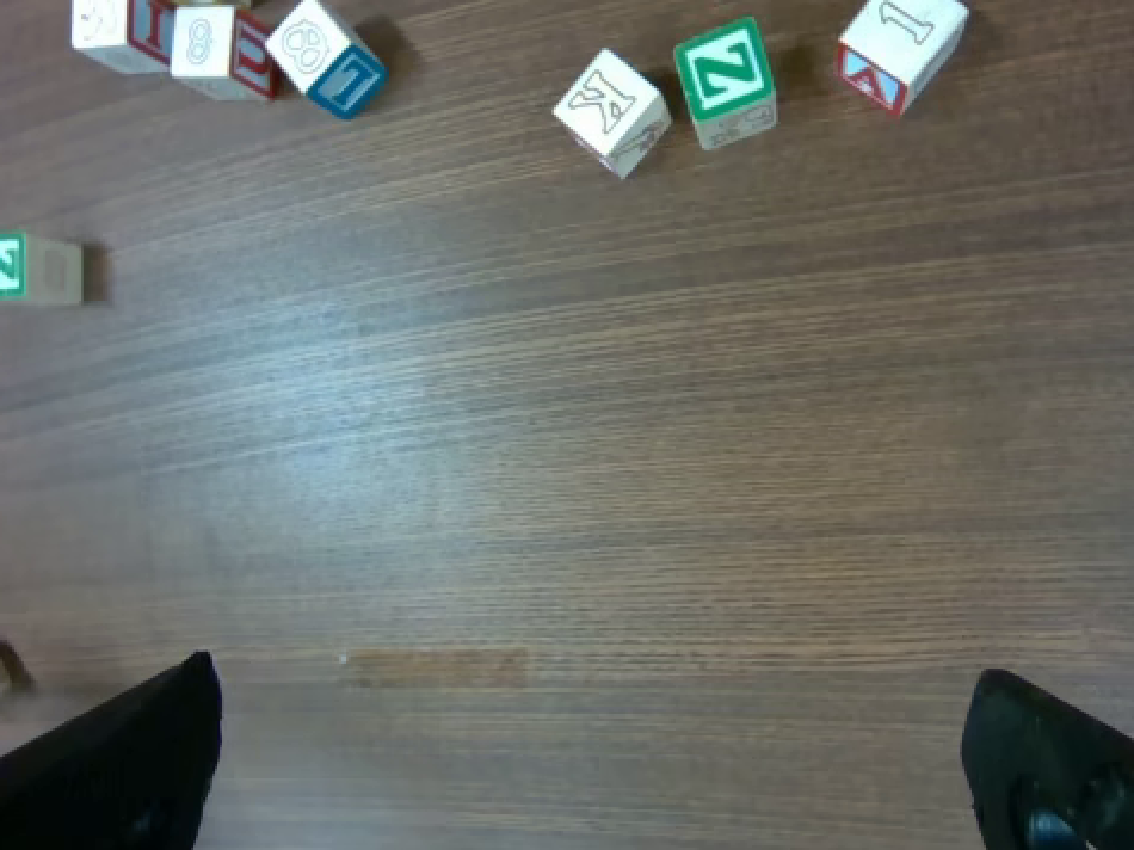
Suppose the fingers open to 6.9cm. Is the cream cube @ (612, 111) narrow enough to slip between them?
yes
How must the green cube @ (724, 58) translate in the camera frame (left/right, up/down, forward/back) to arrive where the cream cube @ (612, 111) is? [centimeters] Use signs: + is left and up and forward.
(+3.9, -1.4, +1.1)
